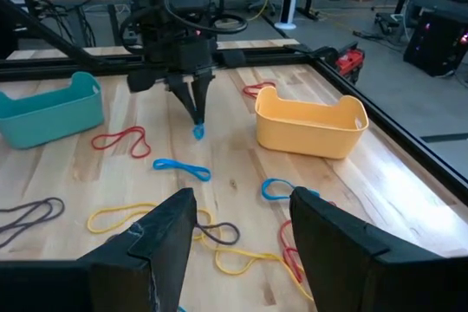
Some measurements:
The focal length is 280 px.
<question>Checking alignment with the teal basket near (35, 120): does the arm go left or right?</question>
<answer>Hmm, left.</answer>
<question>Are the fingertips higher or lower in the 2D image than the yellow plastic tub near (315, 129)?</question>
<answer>In the 2D image, the fingertips appear lower than the yellow plastic tub near (315, 129).</answer>
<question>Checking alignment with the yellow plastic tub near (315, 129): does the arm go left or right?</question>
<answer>Hmm, right.</answer>
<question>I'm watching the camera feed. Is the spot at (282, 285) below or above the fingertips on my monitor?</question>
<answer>In the image, the spot at (282, 285) is below the fingertips.</answer>
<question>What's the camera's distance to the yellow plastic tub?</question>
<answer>Somewhere near 37.3 cm.</answer>
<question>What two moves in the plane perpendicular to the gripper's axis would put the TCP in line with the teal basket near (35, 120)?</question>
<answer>It's 26.8 cm left and 3.8 cm down.</answer>
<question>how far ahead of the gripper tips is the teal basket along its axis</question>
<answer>Estimated 28.5 cm.</answer>
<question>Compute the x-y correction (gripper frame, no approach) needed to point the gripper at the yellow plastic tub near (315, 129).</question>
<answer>Move 11.4 cm right and 4.6 cm down.</answer>
